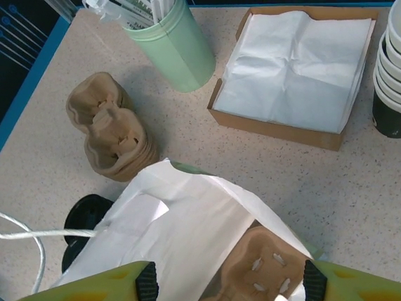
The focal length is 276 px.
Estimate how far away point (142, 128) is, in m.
0.437
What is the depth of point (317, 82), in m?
0.407
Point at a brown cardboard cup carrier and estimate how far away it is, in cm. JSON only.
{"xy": [270, 281], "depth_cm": 37.8}
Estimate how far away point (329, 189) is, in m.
0.395
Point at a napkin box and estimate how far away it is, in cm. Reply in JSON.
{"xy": [294, 62], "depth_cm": 42.8}
